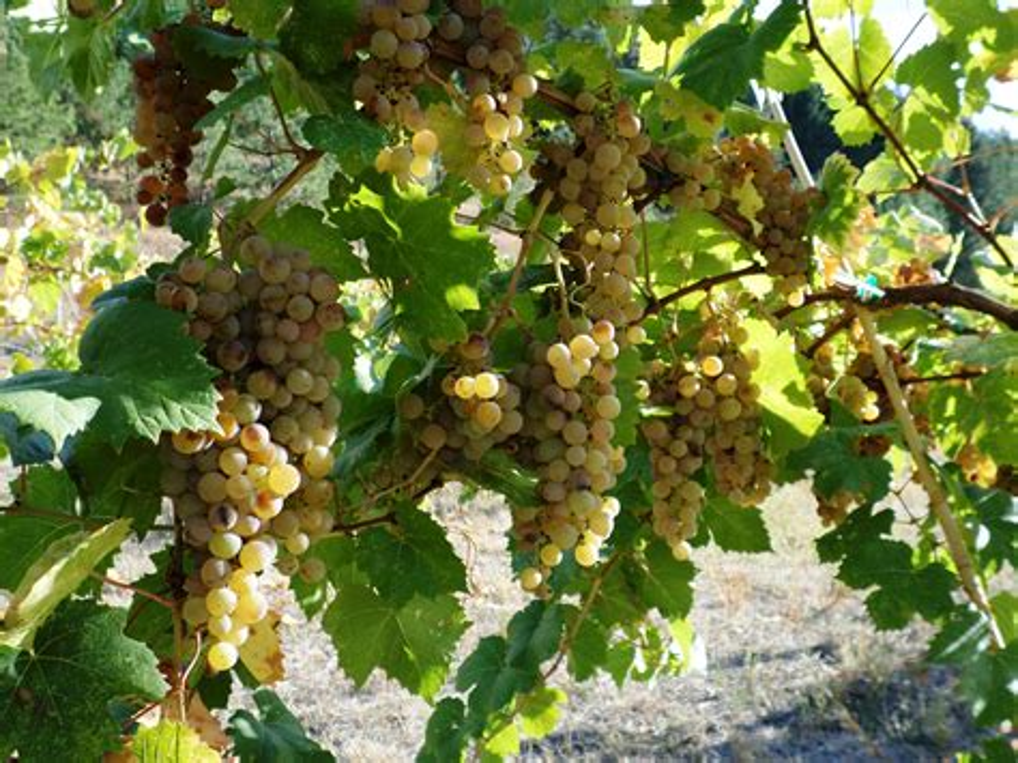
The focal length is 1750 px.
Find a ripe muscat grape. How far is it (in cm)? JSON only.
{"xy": [256, 430], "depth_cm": 94.8}
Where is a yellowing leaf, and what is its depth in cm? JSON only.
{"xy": [782, 390], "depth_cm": 137.7}
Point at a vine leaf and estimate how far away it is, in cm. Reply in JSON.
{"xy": [419, 256], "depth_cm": 107.3}
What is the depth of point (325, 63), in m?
1.03
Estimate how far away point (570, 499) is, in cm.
106.0
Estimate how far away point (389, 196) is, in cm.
106.1
